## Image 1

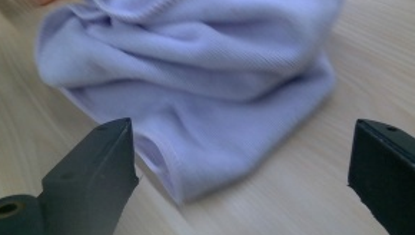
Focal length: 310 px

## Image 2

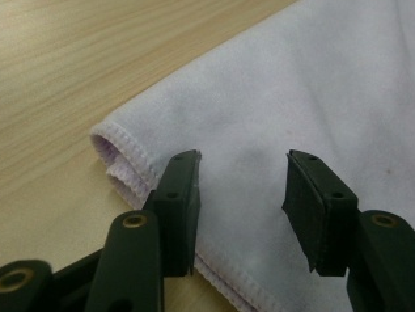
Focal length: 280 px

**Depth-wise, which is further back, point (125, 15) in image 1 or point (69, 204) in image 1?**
point (125, 15) in image 1

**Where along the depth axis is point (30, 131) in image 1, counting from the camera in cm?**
approx. 23.3 centimeters

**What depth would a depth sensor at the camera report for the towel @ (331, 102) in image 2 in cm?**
approx. 16.2 centimeters

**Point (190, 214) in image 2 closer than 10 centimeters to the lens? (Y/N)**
Y

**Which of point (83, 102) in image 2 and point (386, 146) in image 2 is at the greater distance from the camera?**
point (386, 146) in image 2

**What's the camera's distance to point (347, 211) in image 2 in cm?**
approx. 6.8 centimeters

